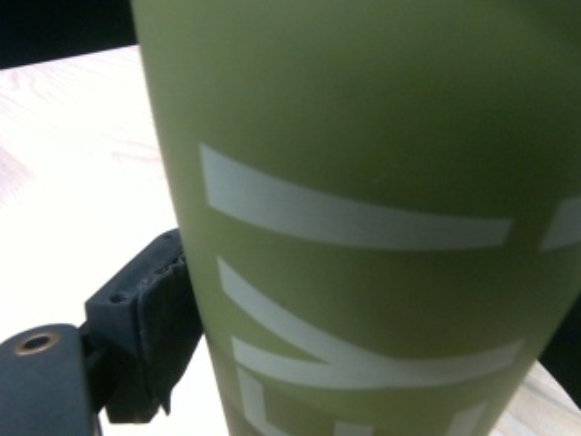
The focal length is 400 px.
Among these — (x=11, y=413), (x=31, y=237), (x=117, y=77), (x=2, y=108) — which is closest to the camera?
(x=11, y=413)

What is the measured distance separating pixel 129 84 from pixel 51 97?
75mm

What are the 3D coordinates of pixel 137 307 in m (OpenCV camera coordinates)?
(-0.025, 0.015, 0.067)

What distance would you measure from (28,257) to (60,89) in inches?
10.90

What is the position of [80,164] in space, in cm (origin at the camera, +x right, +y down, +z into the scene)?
(-15.7, -4.0, 30.8)

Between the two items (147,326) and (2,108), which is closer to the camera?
(147,326)

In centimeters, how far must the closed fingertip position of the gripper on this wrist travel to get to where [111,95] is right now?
39.2

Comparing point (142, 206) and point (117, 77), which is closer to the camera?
point (142, 206)

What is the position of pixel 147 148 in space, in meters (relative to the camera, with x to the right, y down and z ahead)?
(-0.114, -0.056, 0.327)

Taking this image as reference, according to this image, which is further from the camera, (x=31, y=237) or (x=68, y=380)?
(x=31, y=237)

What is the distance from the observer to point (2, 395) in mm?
54

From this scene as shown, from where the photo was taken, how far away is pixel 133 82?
0.45 m

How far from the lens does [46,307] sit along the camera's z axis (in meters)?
0.20

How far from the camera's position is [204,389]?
0.16 m

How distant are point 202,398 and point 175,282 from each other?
10.1 centimetres

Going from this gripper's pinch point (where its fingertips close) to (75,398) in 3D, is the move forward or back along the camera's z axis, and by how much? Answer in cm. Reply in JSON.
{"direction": "back", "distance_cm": 5.9}

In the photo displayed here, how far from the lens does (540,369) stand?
162mm

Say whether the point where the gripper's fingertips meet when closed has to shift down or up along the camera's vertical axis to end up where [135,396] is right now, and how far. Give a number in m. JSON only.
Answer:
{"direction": "down", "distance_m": 0.024}

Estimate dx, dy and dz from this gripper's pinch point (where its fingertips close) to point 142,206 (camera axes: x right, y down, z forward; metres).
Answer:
(-0.113, -0.014, 0.152)

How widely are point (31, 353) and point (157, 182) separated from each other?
0.772 ft

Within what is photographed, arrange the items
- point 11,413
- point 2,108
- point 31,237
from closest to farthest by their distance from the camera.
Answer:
point 11,413
point 31,237
point 2,108

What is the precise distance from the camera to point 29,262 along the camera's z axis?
22.4 centimetres

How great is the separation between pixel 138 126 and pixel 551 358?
35.7 cm

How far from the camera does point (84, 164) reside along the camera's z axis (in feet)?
1.01

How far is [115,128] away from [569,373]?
1.214 ft

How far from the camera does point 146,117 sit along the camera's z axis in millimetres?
374

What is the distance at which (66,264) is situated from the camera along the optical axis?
0.727 feet
